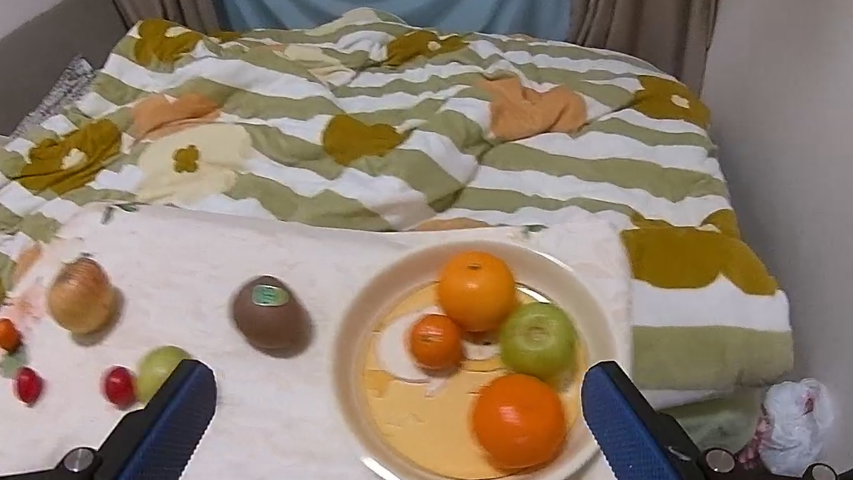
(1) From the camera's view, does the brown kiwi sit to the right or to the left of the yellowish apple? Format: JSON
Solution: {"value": "right"}
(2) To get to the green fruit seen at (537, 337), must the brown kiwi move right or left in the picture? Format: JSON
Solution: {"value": "right"}
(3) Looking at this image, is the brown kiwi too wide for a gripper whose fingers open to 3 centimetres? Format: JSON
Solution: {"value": true}
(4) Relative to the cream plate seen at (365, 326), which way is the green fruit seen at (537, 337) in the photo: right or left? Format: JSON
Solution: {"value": "right"}
